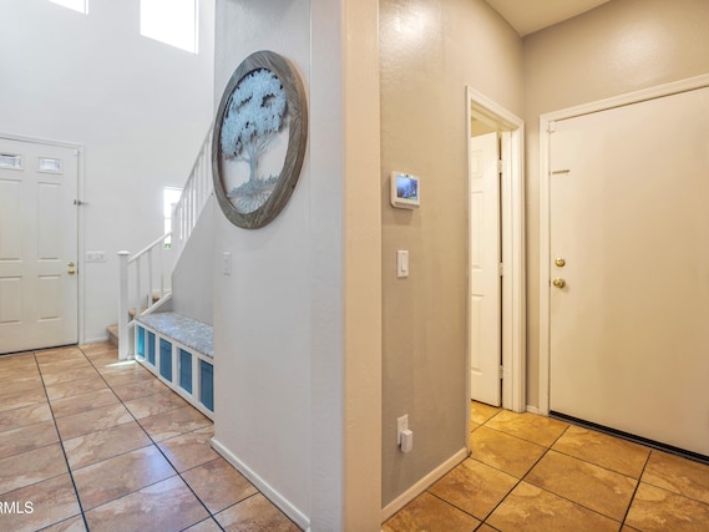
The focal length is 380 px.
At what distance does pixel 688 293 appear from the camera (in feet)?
7.00

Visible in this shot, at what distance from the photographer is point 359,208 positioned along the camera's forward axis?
1.37m

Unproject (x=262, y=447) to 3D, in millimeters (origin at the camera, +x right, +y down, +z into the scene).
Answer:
(-436, 856, 1770)

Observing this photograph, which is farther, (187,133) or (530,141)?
(187,133)

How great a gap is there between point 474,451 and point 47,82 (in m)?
5.32

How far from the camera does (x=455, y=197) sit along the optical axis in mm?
2017

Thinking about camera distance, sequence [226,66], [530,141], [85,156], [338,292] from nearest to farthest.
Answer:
[338,292], [226,66], [530,141], [85,156]

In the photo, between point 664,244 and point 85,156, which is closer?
point 664,244

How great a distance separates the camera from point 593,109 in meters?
2.39

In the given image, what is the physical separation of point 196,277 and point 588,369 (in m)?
3.21

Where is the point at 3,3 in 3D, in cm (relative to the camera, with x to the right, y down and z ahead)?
(-358, -268, 375)

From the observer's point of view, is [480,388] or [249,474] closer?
[249,474]

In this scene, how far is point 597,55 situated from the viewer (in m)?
2.38

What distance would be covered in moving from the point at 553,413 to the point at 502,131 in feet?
6.39

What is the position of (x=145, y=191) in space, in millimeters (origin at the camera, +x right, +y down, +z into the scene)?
(-2614, -931, 4640)

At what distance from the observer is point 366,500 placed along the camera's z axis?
4.67 feet

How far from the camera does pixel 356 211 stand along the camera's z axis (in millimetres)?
1363

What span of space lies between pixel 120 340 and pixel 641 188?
4.45m

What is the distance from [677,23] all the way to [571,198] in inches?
40.5

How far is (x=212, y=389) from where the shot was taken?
2505mm

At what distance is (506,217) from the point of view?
2684 millimetres

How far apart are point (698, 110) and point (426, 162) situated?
155 cm

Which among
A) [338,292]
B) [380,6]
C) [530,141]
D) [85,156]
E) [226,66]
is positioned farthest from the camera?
[85,156]
